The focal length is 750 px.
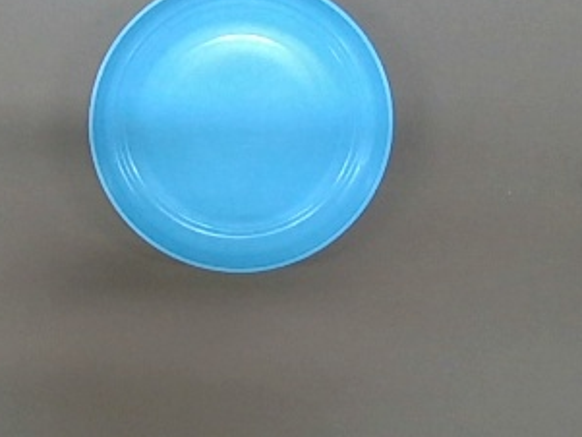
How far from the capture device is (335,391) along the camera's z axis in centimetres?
58.0

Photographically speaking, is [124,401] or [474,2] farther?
[124,401]

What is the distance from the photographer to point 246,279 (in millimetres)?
544

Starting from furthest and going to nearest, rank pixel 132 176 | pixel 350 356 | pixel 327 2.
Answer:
pixel 350 356, pixel 132 176, pixel 327 2

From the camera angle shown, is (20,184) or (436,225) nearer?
(20,184)

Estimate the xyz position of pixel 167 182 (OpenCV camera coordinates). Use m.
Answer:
(-0.086, -0.025, 0.510)

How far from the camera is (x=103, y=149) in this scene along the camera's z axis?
0.484 metres

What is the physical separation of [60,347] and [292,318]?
173mm

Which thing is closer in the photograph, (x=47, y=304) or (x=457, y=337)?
(x=47, y=304)

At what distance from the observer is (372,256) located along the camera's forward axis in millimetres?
550

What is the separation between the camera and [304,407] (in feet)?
1.906

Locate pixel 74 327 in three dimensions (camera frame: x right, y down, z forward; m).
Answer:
(-0.160, 0.081, 0.540)

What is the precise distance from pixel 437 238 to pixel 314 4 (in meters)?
0.190

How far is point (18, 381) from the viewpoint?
548 millimetres

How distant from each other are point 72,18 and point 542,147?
0.332 meters

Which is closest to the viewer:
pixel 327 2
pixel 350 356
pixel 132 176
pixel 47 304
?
pixel 327 2

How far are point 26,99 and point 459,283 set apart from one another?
1.096 ft

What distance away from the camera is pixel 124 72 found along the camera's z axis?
1.564 ft

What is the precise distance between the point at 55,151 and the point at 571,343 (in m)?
0.404

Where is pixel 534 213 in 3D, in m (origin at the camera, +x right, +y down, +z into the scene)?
(0.170, -0.004, 0.554)

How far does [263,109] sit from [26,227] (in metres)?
0.187

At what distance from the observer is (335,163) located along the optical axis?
1.697ft

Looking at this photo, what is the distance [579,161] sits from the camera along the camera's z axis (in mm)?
546
